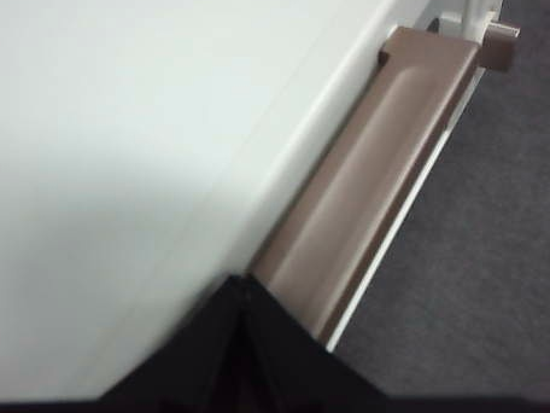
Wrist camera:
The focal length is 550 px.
- estimated depth of the handle at x=376, y=195: 13.9 cm.
- farther from camera (pixel x=176, y=124 vs pixel x=368, y=376): Pixel x=368, y=376.
- pixel x=40, y=23 observed depth: 18.0 cm.
- camera depth of pixel x=261, y=104: 14.6 cm.
- distance pixel x=40, y=23 to the handle at x=376, y=195: 12.7 cm.
- pixel x=7, y=269 depth value: 13.8 cm.
- estimated depth of pixel x=17, y=390: 12.3 cm.
